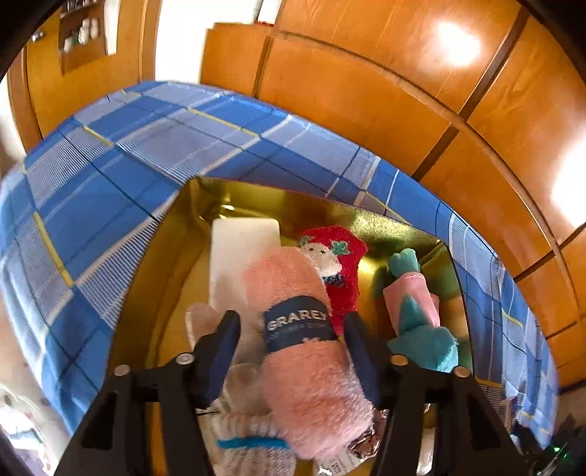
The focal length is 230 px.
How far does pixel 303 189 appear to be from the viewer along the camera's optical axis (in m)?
0.263

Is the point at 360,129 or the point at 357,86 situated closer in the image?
the point at 357,86

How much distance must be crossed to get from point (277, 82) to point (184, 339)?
18.37 inches

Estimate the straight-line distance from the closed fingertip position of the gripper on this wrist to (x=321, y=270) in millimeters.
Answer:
44

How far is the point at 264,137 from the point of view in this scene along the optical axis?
304 millimetres

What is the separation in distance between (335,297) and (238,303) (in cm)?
6.8

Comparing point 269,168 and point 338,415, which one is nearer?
point 338,415

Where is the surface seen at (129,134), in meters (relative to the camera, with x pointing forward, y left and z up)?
(0.246, 0.253, 0.189)

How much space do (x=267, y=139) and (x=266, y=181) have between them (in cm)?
9.8

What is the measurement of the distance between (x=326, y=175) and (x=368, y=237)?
4.56 inches

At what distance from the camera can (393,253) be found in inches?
8.49

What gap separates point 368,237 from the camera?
22.0cm

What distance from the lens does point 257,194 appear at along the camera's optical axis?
189 mm

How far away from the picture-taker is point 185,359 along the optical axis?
0.072 meters

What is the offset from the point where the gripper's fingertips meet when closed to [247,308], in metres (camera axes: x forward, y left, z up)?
(0.022, 0.030, -0.002)

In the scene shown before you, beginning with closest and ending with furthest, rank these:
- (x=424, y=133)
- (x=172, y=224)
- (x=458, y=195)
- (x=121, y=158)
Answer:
(x=172, y=224), (x=121, y=158), (x=424, y=133), (x=458, y=195)

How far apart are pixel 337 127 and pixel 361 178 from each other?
0.503 ft

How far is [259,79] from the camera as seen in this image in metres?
0.367

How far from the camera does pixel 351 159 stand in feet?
1.060

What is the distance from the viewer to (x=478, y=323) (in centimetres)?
23.3

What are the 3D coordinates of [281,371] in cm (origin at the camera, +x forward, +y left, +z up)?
(8.8, 0.4, -5.0)

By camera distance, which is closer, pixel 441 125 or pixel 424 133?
pixel 441 125

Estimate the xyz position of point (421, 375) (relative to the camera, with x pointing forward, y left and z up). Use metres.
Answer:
(0.062, -0.046, -0.043)

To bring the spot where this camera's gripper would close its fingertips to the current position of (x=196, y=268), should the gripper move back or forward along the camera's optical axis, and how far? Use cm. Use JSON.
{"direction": "forward", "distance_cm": 4.9}

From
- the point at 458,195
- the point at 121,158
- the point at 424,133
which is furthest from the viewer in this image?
the point at 458,195

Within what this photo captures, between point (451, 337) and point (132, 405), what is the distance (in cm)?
17.1

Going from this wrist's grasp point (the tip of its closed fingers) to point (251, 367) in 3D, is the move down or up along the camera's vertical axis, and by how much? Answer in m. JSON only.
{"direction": "down", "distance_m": 0.027}
